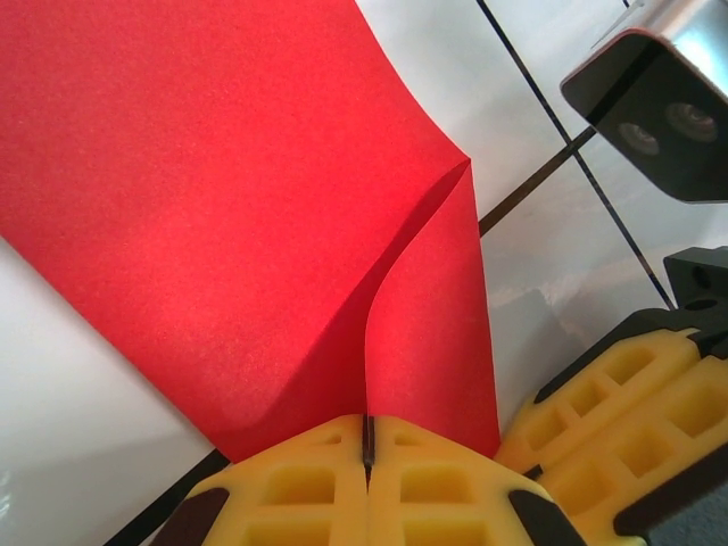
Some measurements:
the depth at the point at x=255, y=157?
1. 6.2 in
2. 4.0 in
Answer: 2.
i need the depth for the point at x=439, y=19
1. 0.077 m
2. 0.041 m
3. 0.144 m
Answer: 3.
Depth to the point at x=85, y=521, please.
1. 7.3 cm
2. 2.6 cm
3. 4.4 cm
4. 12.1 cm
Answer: 1.
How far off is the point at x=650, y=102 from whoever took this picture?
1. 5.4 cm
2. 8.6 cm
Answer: 2.
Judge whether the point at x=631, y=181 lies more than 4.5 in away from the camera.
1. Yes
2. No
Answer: 1.
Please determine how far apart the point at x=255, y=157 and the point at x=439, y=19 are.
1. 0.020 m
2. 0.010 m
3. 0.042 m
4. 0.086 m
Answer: 4.
